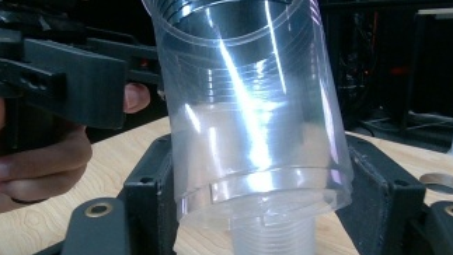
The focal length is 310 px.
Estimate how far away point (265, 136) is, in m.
0.070
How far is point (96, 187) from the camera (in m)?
0.465
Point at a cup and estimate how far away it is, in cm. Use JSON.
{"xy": [254, 107], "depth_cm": 7.2}
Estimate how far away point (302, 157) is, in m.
0.070
